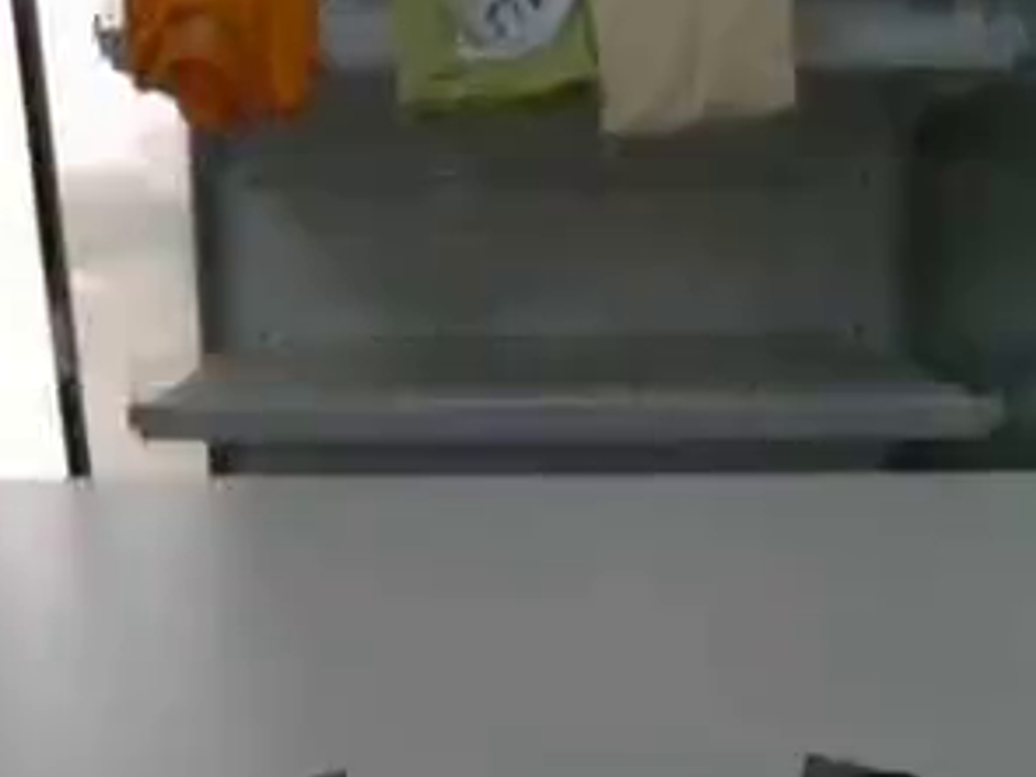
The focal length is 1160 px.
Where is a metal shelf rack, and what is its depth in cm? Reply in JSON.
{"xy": [579, 404], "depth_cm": 118.9}
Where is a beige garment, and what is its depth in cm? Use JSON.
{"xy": [694, 36], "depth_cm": 109.0}
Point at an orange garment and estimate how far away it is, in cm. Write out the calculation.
Location: (229, 29)
Endpoints: (127, 42), (316, 42)
Apparent size = 316 - 127 = 189 px
Actual size: about 18.4 cm
Depth = focal length * actual size / apparent size = 1160 * 18.4 / 189 = 112.9 cm
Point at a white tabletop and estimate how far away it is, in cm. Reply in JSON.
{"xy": [544, 642], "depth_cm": 42.7}
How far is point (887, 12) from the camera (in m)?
1.103
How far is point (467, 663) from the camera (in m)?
0.409
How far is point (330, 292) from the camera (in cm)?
153.1
